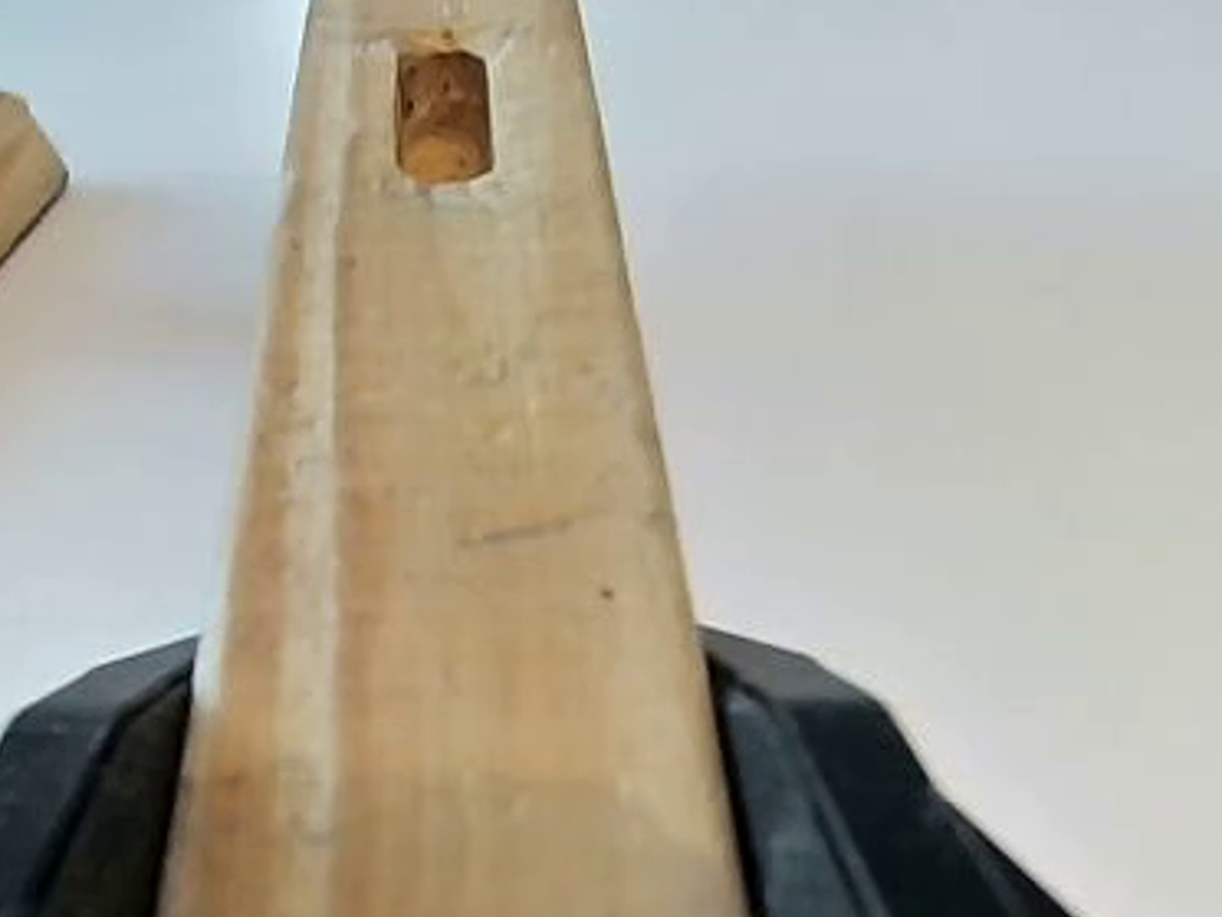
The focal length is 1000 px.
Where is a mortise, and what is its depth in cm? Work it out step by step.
Position in the image: (438, 87)
Edges: (395, 111), (487, 111)
Size in pixels = 487 - 395 = 92 px
Actual size ≈ 1.2 cm
Depth = focal length · actual size / size in pixels = 1000 · 1.2 / 92 = 13.0 cm
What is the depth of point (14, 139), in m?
0.226
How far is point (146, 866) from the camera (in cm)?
7.0
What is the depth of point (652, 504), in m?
0.091
